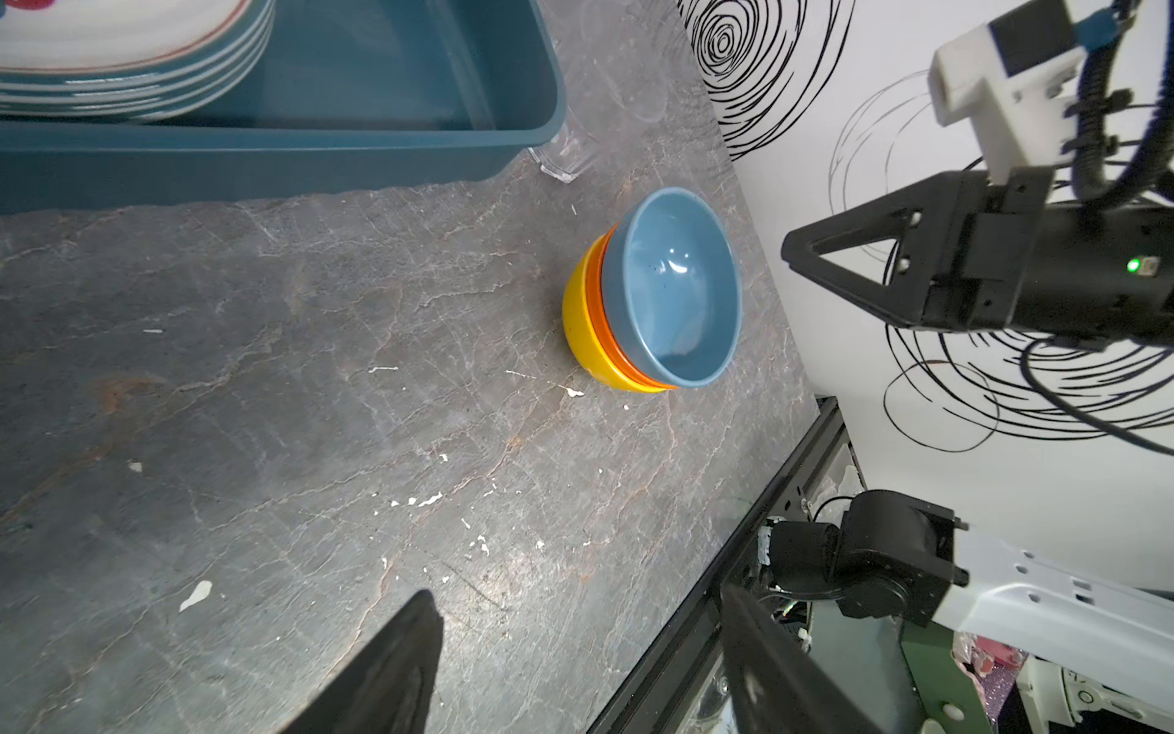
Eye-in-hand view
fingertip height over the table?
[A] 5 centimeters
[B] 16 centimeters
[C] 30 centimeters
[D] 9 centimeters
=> [B] 16 centimeters
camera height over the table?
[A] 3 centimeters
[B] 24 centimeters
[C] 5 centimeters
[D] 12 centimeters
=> [B] 24 centimeters
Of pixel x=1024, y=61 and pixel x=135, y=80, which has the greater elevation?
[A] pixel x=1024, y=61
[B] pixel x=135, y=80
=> [A] pixel x=1024, y=61
